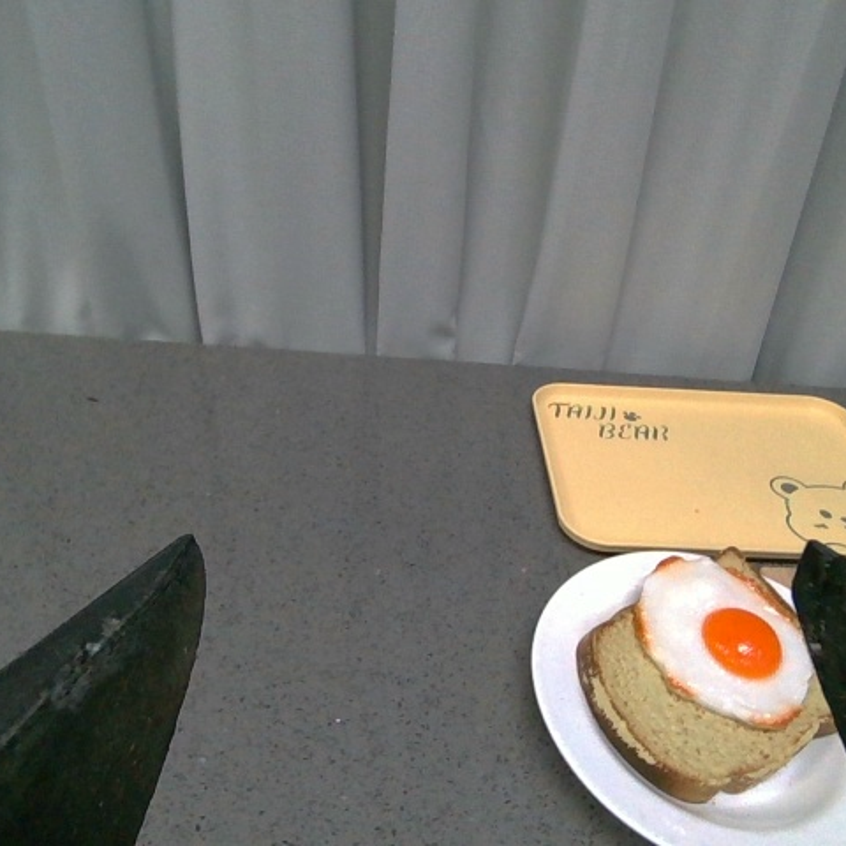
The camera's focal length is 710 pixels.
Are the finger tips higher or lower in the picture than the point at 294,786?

In the picture, the finger tips appear higher than the point at 294,786.

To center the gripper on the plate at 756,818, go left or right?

Right, as far as I can tell.

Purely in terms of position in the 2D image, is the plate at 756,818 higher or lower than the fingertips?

In the 2D image, the plate at 756,818 appears lower than the fingertips.

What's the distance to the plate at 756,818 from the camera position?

The depth is 340 mm.

